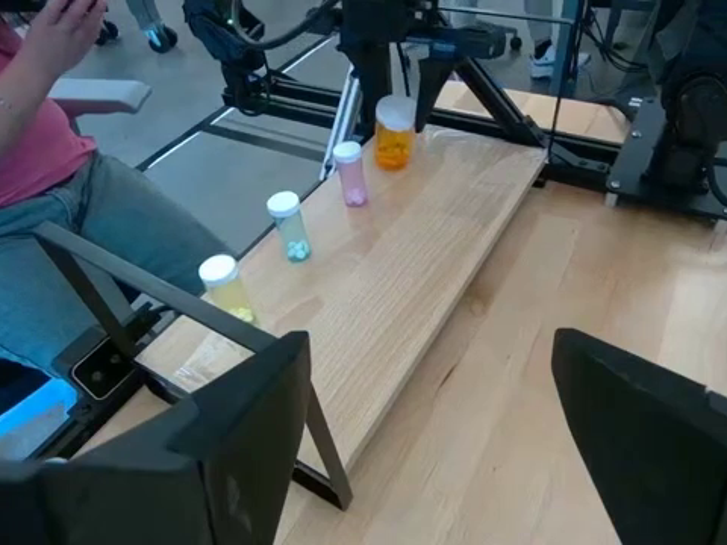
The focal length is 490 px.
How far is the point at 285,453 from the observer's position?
0.283ft

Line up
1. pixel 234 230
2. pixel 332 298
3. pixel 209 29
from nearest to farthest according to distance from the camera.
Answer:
pixel 332 298 → pixel 209 29 → pixel 234 230

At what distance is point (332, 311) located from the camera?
405mm

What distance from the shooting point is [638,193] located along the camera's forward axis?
48.4 cm

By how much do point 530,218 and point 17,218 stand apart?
0.63 meters

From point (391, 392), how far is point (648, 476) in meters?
0.28

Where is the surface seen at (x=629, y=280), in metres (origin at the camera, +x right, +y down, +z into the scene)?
(0.250, 0.008, 0.438)

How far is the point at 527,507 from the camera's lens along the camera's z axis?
1.048 ft

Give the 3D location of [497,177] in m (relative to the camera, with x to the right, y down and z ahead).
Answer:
(0.141, -0.099, 0.500)

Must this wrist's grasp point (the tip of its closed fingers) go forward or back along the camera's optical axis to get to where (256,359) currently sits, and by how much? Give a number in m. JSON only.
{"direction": "back", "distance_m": 0.020}

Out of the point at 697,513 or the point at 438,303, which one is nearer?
the point at 697,513

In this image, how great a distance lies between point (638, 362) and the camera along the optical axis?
0.08 m

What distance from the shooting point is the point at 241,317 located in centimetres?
40.3

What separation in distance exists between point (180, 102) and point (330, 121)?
8.386 feet

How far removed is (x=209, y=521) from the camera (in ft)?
0.20

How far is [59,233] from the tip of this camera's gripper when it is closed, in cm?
27.5

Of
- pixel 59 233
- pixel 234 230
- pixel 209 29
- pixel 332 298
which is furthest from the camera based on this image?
pixel 234 230

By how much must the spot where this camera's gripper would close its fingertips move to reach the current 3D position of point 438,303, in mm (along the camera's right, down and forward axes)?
(44, 7, 288)

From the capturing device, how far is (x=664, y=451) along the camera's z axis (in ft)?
0.23

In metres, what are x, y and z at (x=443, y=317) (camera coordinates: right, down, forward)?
(0.064, 0.036, 0.387)

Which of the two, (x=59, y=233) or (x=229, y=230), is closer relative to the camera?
(x=59, y=233)

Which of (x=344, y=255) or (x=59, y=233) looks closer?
(x=59, y=233)

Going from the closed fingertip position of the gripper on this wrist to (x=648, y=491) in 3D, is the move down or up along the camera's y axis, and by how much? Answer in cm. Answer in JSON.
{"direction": "down", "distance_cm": 1.7}

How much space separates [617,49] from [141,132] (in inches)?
93.30

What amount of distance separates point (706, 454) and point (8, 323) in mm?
742

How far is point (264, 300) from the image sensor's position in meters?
0.42

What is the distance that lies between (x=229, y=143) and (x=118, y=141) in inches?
25.66
